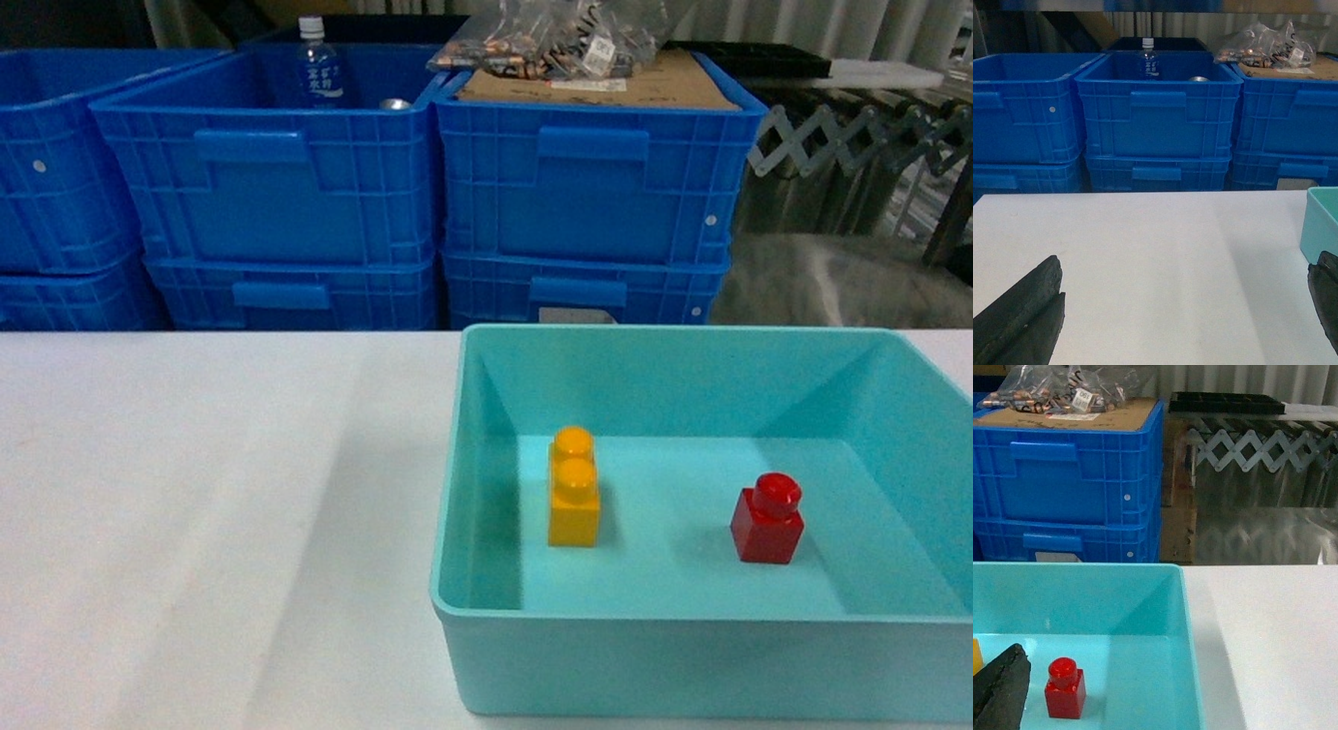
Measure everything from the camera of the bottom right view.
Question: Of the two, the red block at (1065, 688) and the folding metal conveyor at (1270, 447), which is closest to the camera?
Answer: The red block

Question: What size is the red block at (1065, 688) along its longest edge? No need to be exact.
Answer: 6 centimetres

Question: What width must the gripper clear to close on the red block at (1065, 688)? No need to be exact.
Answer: 4 centimetres

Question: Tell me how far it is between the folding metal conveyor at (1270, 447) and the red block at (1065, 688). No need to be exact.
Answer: 138 centimetres

